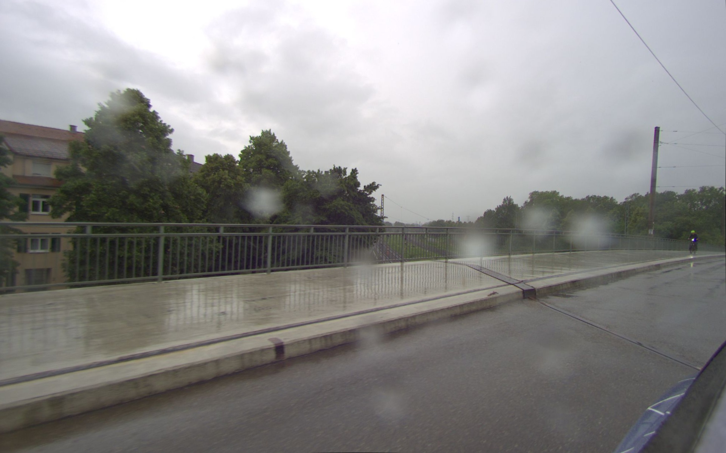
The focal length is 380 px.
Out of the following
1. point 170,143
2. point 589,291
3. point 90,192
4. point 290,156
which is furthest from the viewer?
point 290,156

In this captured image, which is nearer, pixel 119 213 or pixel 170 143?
pixel 119 213

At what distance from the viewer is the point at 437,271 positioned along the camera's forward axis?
32.9 ft

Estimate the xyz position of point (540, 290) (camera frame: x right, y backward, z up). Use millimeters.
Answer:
(4060, -8356, -1462)

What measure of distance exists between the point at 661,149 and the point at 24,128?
60492 millimetres

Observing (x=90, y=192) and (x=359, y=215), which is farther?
(x=359, y=215)

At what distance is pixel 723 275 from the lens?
12772 millimetres

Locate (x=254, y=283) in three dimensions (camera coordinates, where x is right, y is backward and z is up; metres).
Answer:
(-2.07, -7.48, -1.18)

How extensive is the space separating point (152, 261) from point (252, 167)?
2274 centimetres

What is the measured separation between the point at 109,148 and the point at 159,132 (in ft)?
11.7

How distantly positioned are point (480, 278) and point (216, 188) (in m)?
34.1

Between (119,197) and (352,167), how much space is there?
20.0m

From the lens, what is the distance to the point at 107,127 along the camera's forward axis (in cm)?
2544

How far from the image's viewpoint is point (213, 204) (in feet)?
122

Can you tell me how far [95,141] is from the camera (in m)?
26.5

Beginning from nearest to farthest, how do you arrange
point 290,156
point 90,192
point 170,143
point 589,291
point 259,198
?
point 589,291, point 90,192, point 170,143, point 259,198, point 290,156

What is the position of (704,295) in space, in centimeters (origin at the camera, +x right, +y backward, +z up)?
(783, -848, -159)

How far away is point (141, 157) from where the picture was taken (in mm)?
26021

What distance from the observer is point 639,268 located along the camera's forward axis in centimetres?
1373

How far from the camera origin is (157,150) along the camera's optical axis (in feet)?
89.1

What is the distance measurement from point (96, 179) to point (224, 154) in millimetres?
14087

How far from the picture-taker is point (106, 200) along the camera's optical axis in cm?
2527

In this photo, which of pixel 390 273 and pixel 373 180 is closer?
pixel 390 273
